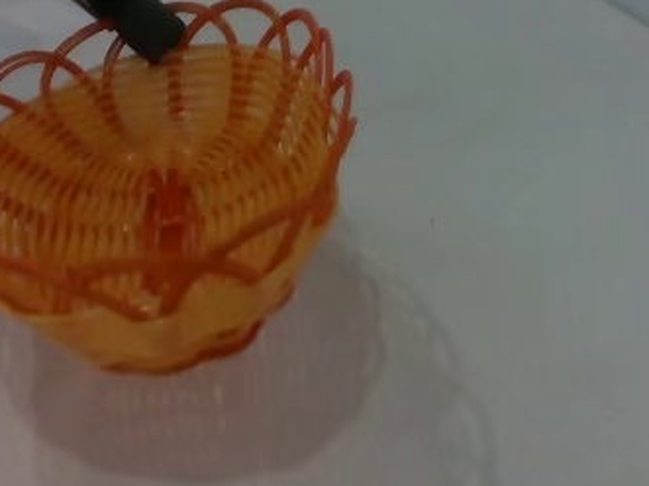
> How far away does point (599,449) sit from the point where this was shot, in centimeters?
~35.3 cm.
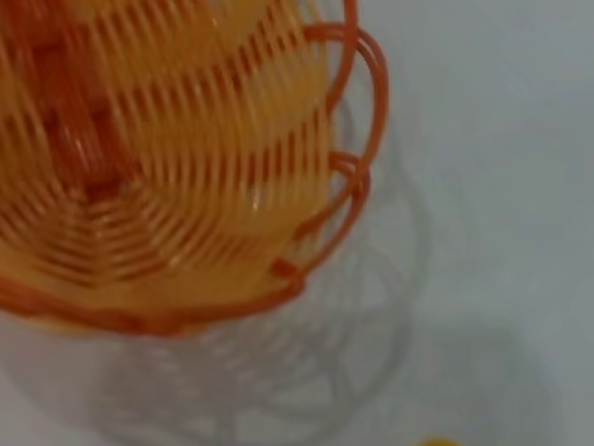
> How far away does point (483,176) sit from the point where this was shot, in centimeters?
~29.0 cm.
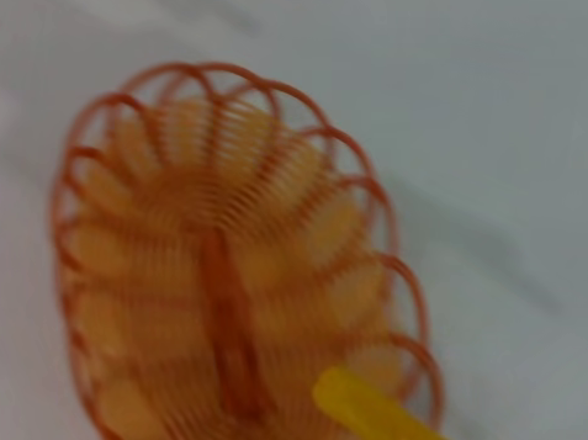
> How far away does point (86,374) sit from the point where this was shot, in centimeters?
~23.1 cm.
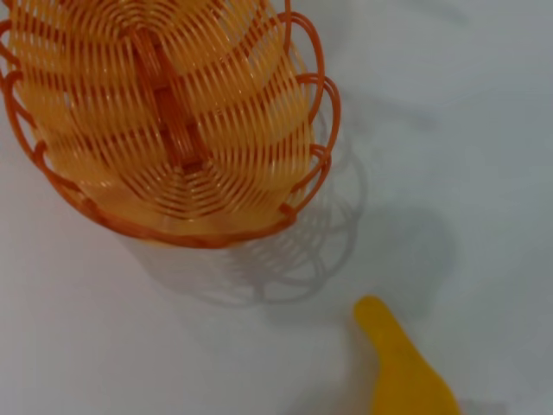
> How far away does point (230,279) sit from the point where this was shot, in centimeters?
~22.0 cm.
